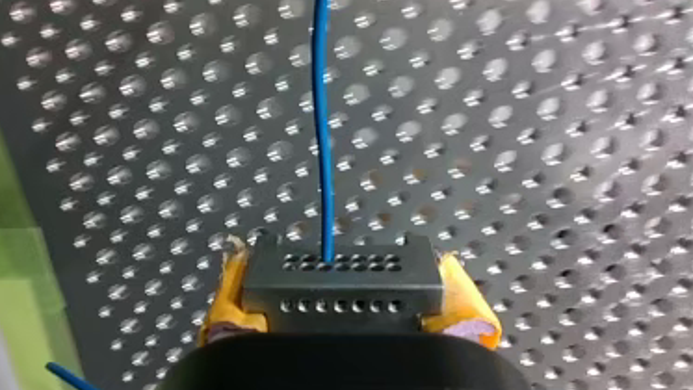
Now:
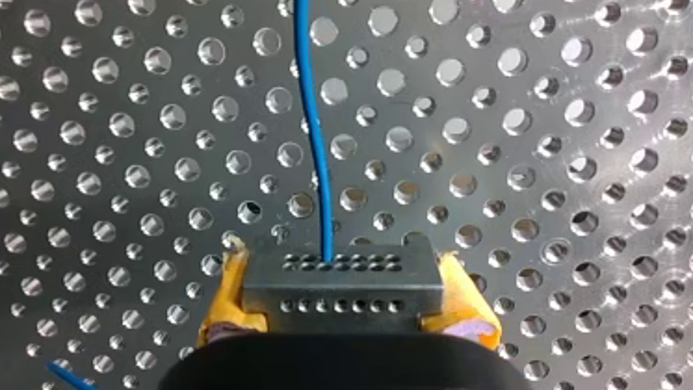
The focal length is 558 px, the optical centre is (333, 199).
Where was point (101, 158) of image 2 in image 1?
[180, 190]
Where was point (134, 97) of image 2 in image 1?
[209, 142]
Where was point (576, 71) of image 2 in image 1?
[553, 123]
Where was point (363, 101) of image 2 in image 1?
[388, 145]
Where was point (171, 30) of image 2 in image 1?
[240, 92]
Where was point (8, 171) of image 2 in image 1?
[104, 200]
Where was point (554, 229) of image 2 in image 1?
[539, 244]
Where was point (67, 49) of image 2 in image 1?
[157, 106]
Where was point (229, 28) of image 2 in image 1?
[285, 91]
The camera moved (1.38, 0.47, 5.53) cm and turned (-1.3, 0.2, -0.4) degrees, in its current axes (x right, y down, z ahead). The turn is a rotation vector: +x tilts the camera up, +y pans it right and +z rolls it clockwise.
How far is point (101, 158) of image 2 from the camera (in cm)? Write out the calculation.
Match in image 1: (180, 190)
Lens distortion: small
With the camera's turn undone = (180, 190) rotated by (1.3, -0.2, 0.4) degrees = (178, 176)
Parallax in x = 178 - 101 = 77 px
Pixels from centre = 178 - 333 = -155 px
Depth = (focal length * move right - pixels from centre * move ahead) / parallax = (558 * 1.38 - (-155) * 5.53) / 77 = (770.04 - (-857.15)) / 77 = 1627.19 / 77 = 21.1 cm
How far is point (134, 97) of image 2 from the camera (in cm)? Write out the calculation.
Match in image 1: (209, 142)
Lens distortion: small
With the camera's turn undone = (209, 142) rotated by (1.3, -0.2, 0.4) degrees = (207, 128)
Parallax in x = 207 - 134 = 73 px
Pixels from centre = 207 - 333 = -126 px
Depth = (focal length * move right - pixels from centre * move ahead) / parallax = (558 * 1.38 - (-126) * 5.53) / 73 = (770.04 - (-696.78)) / 73 = 1466.82 / 73 = 20.1 cm
